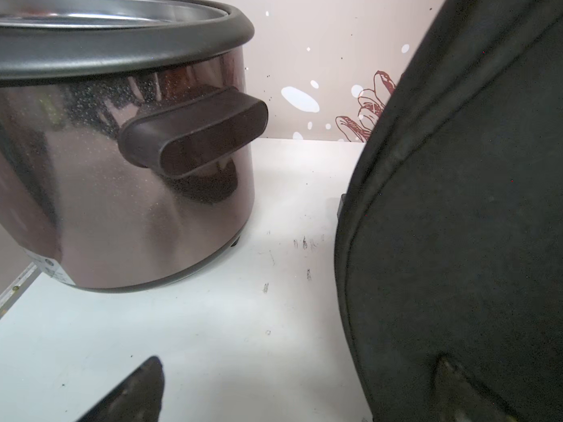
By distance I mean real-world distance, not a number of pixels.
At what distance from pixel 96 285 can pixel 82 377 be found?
0.057 meters

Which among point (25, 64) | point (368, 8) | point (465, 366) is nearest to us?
point (465, 366)

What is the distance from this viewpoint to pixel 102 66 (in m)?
0.118

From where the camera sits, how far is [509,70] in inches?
2.41

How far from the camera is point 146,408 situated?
8.7 cm

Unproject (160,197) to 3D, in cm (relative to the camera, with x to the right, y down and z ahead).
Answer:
(-7.2, -0.7, 16.8)

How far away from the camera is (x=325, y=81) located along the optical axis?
42.1cm

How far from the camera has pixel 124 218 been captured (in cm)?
16.6

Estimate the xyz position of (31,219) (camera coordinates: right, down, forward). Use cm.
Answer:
(-14.1, 0.5, 16.3)

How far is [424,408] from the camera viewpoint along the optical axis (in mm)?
94

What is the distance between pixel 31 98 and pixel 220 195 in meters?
0.108

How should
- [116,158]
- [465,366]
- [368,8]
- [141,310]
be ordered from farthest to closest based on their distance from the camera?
[368,8] → [141,310] → [116,158] → [465,366]

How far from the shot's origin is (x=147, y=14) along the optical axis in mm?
248

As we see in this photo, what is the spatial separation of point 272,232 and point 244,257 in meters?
0.041

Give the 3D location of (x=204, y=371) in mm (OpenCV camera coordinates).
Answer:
(-52, 104, 189)

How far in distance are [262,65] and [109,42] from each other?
331 millimetres

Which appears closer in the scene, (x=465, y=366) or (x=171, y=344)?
(x=465, y=366)

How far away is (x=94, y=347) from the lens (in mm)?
204

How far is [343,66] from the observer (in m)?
0.407

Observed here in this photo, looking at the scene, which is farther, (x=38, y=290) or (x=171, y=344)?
(x=38, y=290)

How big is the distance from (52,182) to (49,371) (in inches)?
5.19

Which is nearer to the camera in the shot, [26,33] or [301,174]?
[26,33]

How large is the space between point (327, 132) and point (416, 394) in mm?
419
